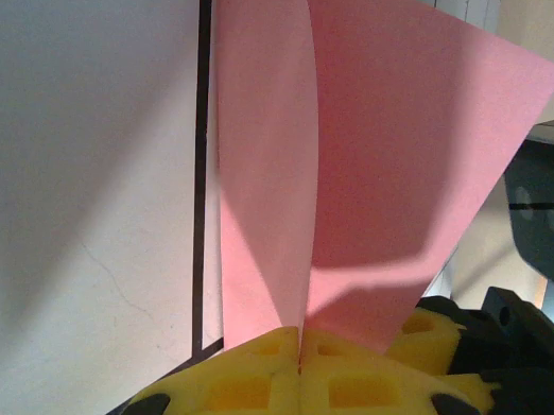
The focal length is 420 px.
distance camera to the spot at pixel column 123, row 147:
0.08 meters.
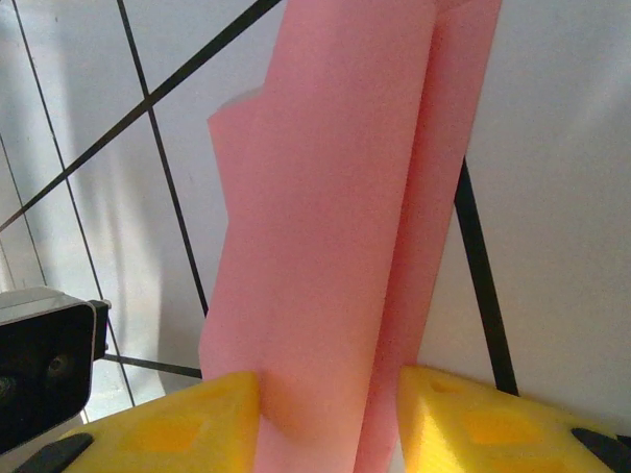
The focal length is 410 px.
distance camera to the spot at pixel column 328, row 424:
0.09 meters.
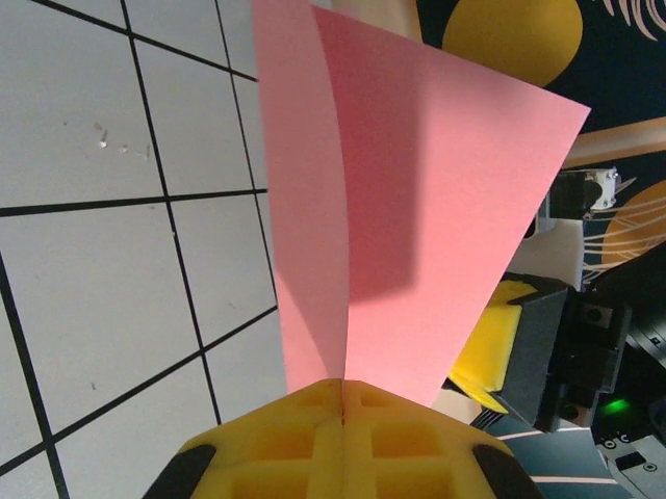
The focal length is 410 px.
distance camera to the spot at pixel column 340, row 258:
0.11 meters.
